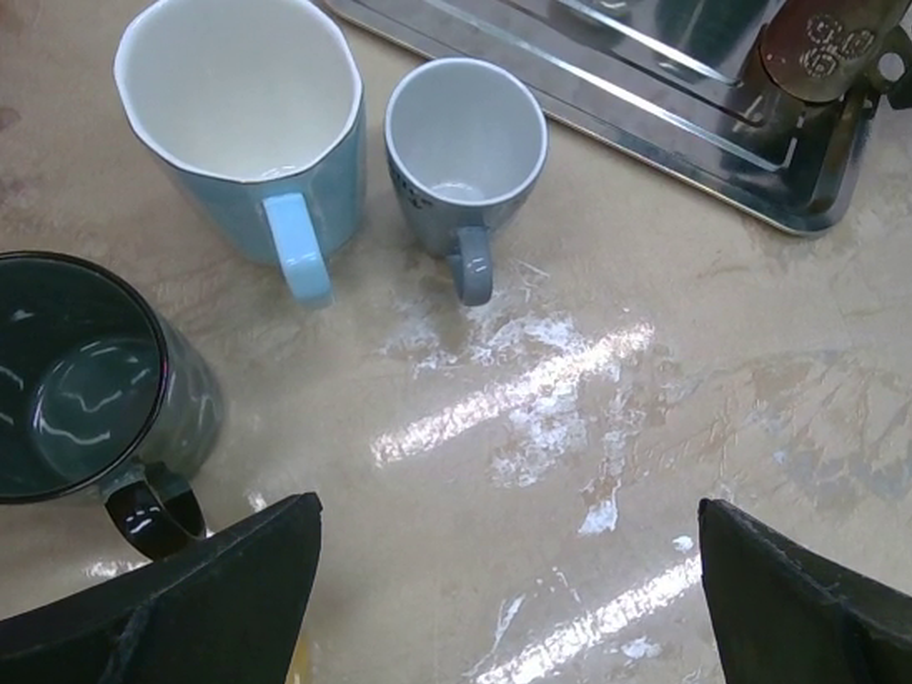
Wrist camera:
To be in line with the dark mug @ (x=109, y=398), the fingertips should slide nineteen centimetres to the left.
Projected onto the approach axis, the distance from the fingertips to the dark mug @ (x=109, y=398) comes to twelve centimetres.
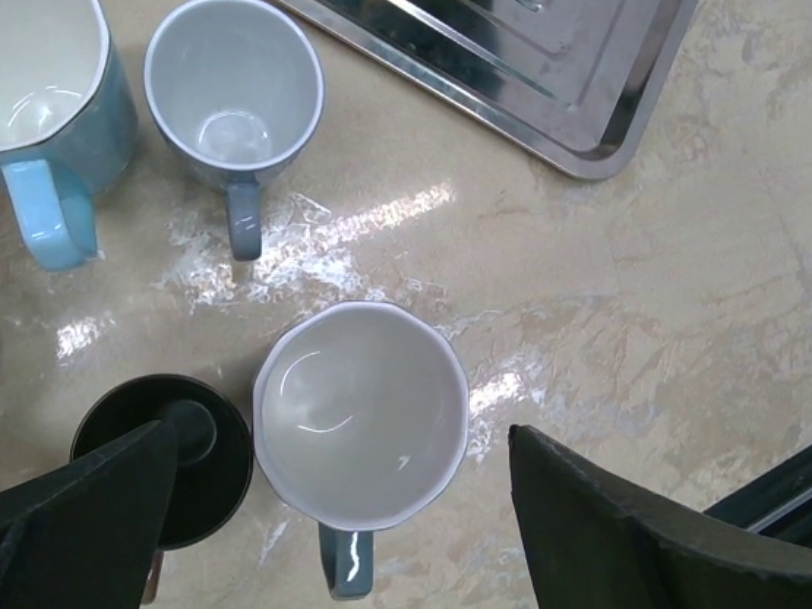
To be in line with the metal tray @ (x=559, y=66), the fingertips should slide thirteen centimetres to the right.
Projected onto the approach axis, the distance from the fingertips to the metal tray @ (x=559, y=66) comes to twenty-eight centimetres.
